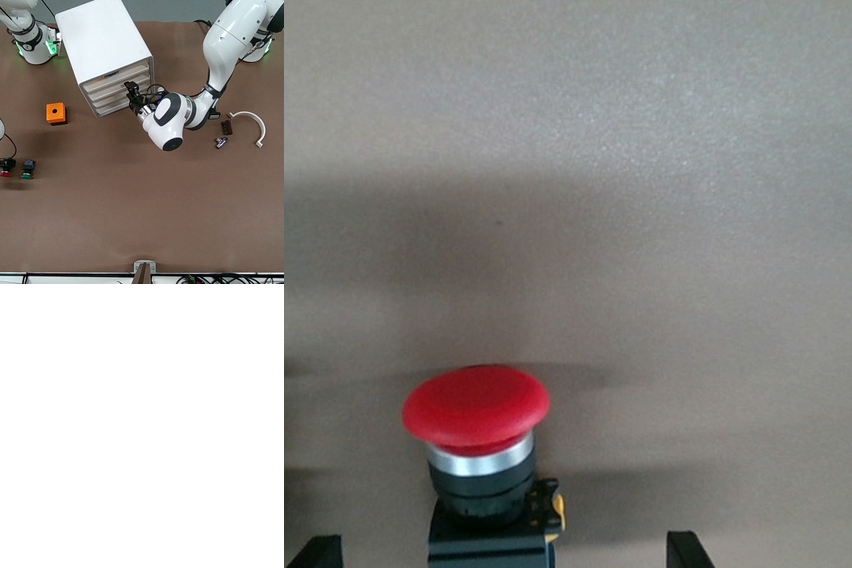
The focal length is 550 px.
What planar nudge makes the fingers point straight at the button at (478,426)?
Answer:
0.5 centimeters left, 4.0 centimeters up
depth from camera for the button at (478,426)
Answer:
14.2 centimeters
